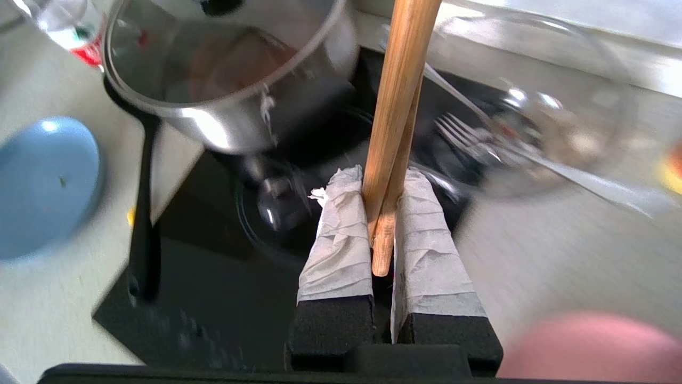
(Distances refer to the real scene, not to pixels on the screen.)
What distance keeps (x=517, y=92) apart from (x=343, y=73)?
0.616 ft

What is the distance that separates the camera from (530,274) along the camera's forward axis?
0.303m

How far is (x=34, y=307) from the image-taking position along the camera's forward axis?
382mm

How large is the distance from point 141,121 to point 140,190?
0.106m

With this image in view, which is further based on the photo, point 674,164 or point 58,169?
point 58,169

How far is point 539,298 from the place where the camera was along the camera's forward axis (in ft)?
0.964

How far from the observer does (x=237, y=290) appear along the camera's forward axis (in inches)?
13.76

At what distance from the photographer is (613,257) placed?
0.294m

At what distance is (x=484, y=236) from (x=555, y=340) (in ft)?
0.328

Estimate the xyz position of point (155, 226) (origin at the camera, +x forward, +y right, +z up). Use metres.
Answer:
(0.393, -0.216, -0.033)

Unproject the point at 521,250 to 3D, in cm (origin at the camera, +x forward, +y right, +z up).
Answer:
(31.2, 16.3, -4.9)

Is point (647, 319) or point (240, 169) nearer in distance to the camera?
point (647, 319)

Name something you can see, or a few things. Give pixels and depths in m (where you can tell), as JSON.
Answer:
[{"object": "black cooktop", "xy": [213, 266], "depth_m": 0.364}, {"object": "steel saucepan", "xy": [224, 69]}, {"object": "brown wooden chopsticks", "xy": [396, 106]}]

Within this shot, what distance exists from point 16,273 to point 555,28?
2.176 feet

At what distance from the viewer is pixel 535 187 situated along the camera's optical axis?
32.9 centimetres

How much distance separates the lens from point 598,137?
0.332 m

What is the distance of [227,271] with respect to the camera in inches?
14.14

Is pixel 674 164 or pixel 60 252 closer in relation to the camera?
pixel 674 164
